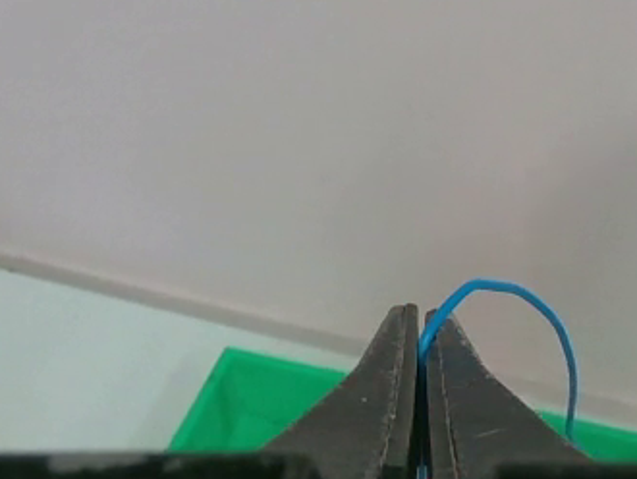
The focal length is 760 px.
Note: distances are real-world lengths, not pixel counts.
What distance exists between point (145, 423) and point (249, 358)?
0.125 metres

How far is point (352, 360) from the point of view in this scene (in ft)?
2.432

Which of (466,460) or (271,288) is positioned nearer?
(466,460)

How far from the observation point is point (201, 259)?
779mm

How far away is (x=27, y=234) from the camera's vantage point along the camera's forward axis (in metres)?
0.858

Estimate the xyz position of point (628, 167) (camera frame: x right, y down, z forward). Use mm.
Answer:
(232, -54, 540)

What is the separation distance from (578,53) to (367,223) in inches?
9.55

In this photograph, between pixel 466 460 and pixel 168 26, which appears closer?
pixel 466 460

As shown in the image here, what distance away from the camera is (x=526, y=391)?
2.326 ft

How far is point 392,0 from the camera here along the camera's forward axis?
1.756 feet

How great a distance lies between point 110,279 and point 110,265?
0.056ft

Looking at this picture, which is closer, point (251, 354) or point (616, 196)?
point (616, 196)

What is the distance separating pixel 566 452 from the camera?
0.078 metres

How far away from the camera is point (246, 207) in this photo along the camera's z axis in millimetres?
713

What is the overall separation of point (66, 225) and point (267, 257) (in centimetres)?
22.7

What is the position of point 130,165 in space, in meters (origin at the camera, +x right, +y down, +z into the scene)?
(-0.173, -0.069, 0.735)

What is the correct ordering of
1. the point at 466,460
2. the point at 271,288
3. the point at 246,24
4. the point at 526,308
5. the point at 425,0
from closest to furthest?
the point at 466,460 < the point at 425,0 < the point at 246,24 < the point at 526,308 < the point at 271,288

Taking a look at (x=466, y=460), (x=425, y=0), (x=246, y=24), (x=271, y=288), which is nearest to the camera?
(x=466, y=460)

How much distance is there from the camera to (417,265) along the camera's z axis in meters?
0.677

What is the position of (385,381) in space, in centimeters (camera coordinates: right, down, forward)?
(0.9, 1.9, 10.3)

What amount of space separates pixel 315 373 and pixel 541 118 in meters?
0.267

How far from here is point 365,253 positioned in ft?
2.270

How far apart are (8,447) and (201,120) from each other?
1.046 feet
